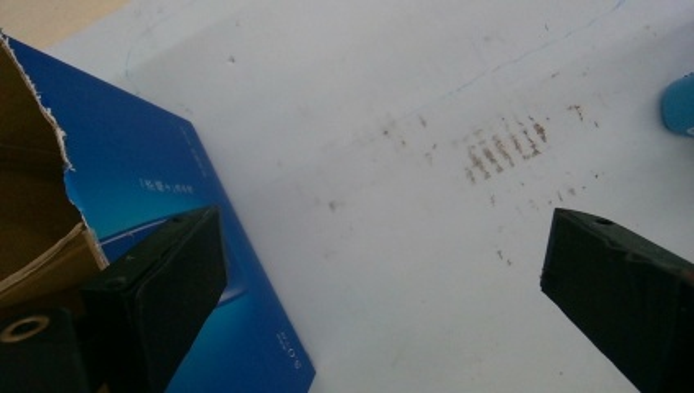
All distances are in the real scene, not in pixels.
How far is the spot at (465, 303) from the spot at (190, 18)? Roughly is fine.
About 35 centimeters.
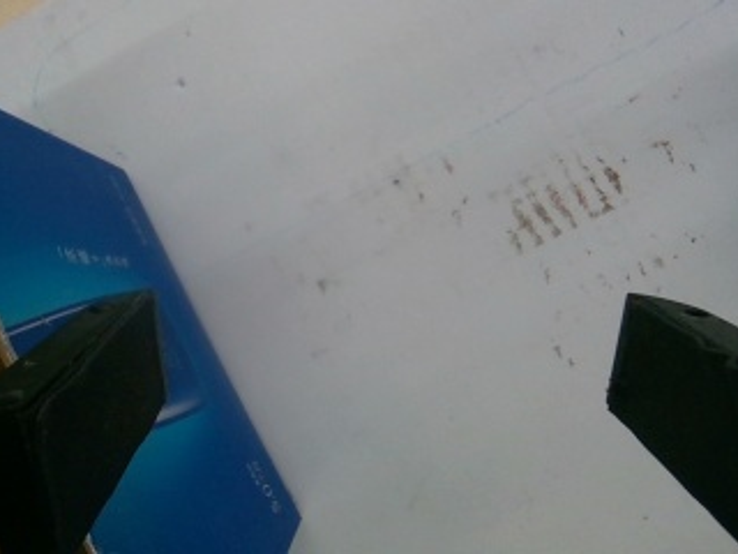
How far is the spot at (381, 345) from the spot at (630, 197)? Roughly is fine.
About 17 centimeters.
